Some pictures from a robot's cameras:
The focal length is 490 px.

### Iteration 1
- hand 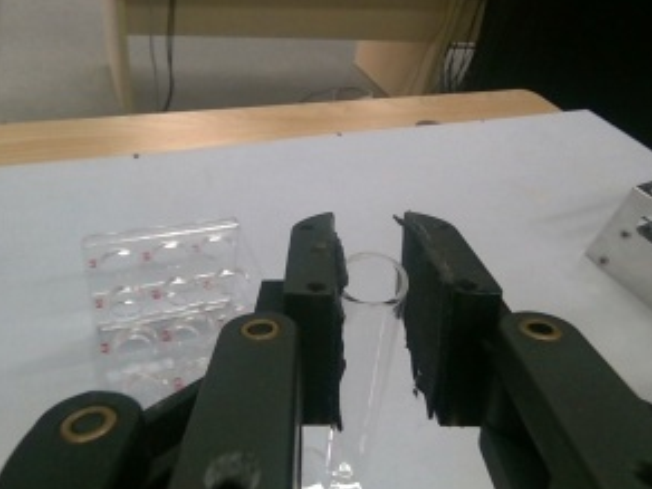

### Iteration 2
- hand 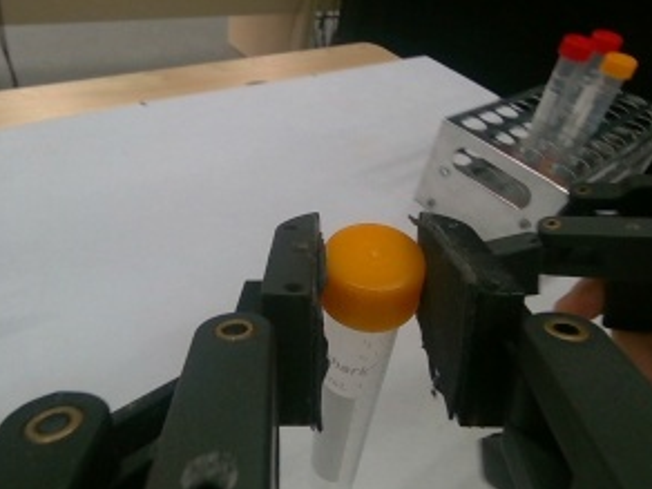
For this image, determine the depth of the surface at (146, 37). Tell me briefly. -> 2.159 meters or so.
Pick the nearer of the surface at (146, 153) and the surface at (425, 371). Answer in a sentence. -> The surface at (425, 371) is closer to the camera.
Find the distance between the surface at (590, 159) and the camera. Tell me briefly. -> Looks like 0.342 meters.
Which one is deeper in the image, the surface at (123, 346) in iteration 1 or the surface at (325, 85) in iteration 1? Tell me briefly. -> Farther: the surface at (325, 85) in iteration 1
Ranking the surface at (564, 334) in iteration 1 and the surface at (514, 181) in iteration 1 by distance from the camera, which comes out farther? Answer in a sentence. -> The more distant is the surface at (514, 181) in iteration 1.
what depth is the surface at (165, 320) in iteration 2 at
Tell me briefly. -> 0.267 meters from the camera.
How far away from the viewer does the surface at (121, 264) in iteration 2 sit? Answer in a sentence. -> The camera is 0.291 meters from the surface at (121, 264) in iteration 2.
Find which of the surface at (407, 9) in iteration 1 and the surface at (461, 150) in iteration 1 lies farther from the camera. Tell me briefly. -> the surface at (407, 9) in iteration 1
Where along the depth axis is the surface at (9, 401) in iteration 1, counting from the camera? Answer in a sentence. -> It's 0.241 meters away.
